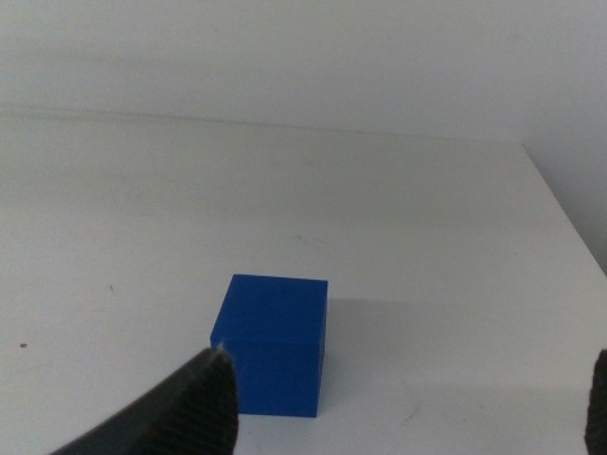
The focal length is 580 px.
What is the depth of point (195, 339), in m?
0.338
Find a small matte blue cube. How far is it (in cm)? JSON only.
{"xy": [269, 328], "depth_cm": 27.4}
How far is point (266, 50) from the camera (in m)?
0.604
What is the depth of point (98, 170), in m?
0.513
